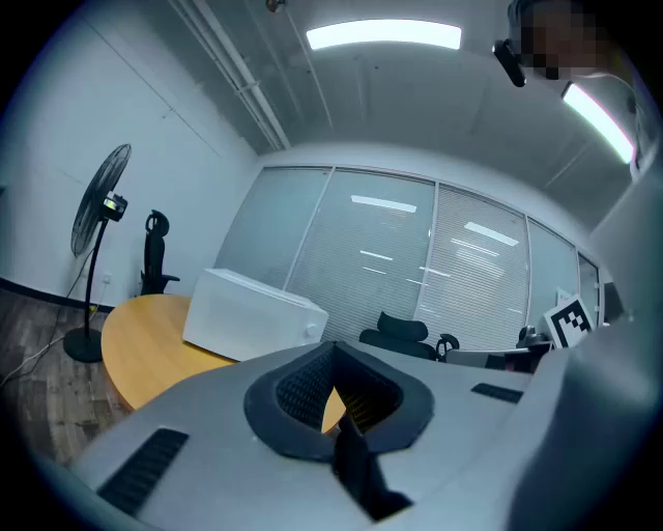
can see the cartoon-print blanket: no
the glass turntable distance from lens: not visible
Euclidean pixel (445, 162)–the microwave at (253, 311): 214.5 centimetres
